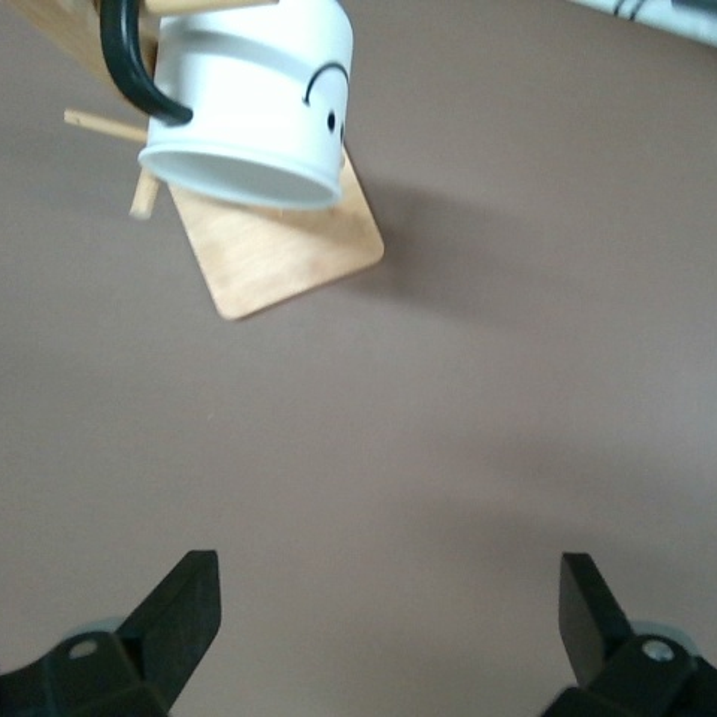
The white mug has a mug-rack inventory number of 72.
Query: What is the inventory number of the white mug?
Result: 72
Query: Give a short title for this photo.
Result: Gripper facing a mug on a wooden rack
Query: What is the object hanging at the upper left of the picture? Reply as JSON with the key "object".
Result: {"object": "mug"}
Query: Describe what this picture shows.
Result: A white mug with a black handle and a simple drawn face hangs upside down on a wooden stand, with two black gripper fingers at the bottom of the view.
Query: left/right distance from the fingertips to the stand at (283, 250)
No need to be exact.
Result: 12 cm left
